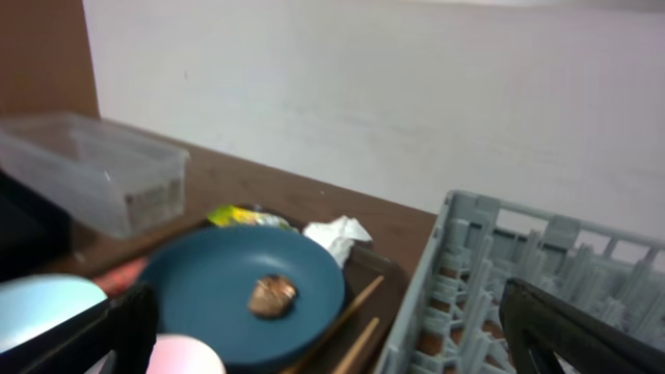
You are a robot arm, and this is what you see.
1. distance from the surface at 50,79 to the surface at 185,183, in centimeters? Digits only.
55.8
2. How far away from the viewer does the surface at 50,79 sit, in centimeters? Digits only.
84.7
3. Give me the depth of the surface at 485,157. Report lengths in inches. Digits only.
21.8
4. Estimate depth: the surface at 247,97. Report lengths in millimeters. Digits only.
724
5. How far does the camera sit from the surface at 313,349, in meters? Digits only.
0.317
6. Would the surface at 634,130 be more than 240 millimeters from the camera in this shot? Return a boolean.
True
